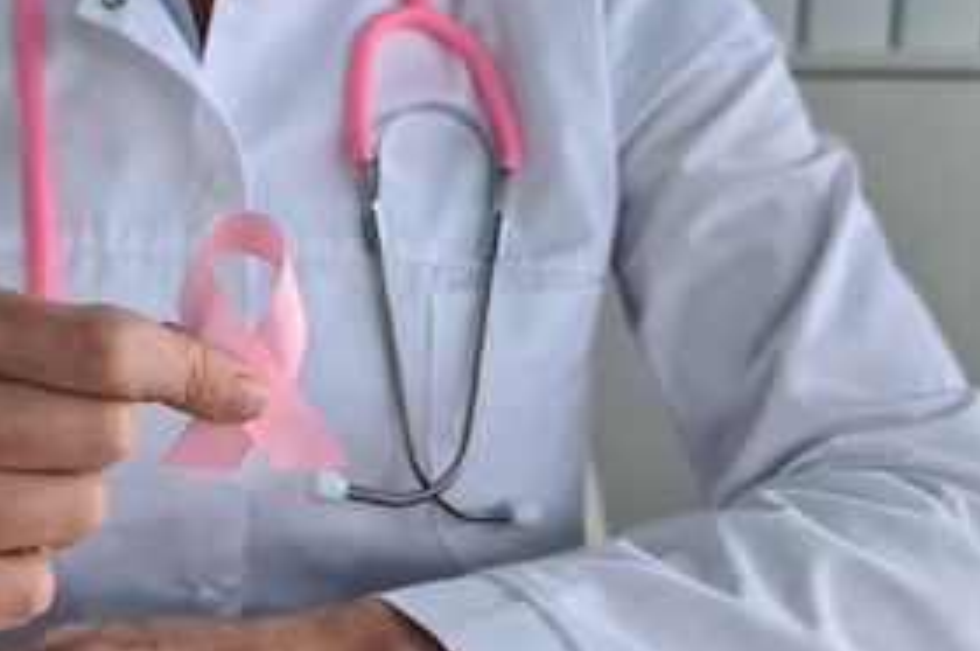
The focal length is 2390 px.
What's the range from the camera to the pink stethoscope at x=365, y=194? [centimeters] Answer: Approximately 105.0 cm
So how far away from us is the pink ribbon at x=257, y=351 in this picture? [centimeters] Answer: Approximately 71.2 cm
What is the distance between the pink ribbon at x=257, y=351 and the pink stethoscope at x=365, y=194, measured point to point? [centimeters] Answer: Approximately 35.3 cm
If you stretched a string from the surface at x=397, y=180 straight to the surface at x=610, y=603, how long would it be? [centimeters] Answer: Approximately 28.6 cm
What's the distance to the surface at x=397, y=180 from the camera position? [centimeters] Answer: Approximately 106.8 cm
Find the depth of the surface at x=897, y=355. [centimeters] Answer: Approximately 101.6 cm
Give me the direct distance from the surface at x=386, y=187 to the surface at x=897, y=355. [centimeters] Answer: Approximately 23.1 cm
